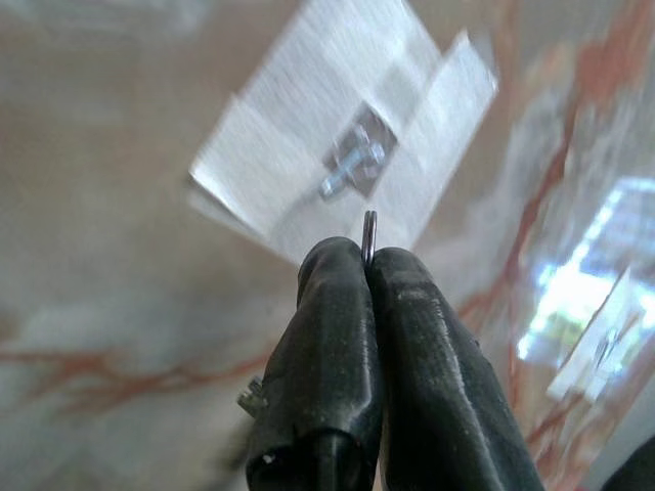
Q: For the log: distance between the spot at (353, 165) and pixel (641, 349)? Use m. Reply in plain English.
A: 0.400 m or so.
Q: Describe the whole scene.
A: A black two-fingered gripper holds a thin, shiny metal piece above a polished, marble-like surface. Beyond it lies a folded piece of white, paper-like material with small shiny metal hardware on it. Bright light reflects off the surface on the right, where another pale strip lies.
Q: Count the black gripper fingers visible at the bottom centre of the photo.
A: Two fingers
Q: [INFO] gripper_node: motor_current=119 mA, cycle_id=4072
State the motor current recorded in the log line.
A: The recorded motor current is 119 mA.
Q: From this vantage point, how far off is the spot at (353, 165)? Use m. Reply in plain English.
A: Estimated at 0.137 m.
Q: In terms of distance from the camera, does pixel (31, 363) exceed pixel (641, 349)? Return a boolean.
A: false
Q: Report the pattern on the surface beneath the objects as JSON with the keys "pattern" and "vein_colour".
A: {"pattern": "marble-like veining", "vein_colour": "reddish-orange"}
